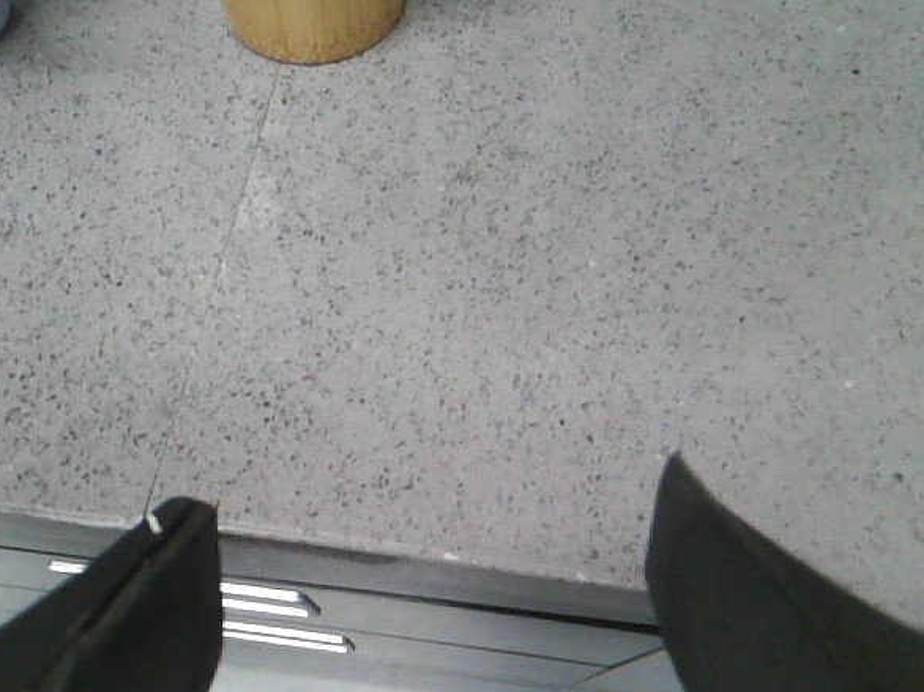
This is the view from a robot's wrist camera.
You're trying to reach the bamboo cylinder. Move left or right?
To grasp the bamboo cylinder, the jaws have to slide left.
Forward gap along the approach axis between gripper tips and the bamboo cylinder?
The approach depth from the fingertips to the bamboo cylinder is about 23.6 cm.
which way in the cam pic up or down so the jaws face the bamboo cylinder
Pointing the TCP at the bamboo cylinder means moving it in the image up.
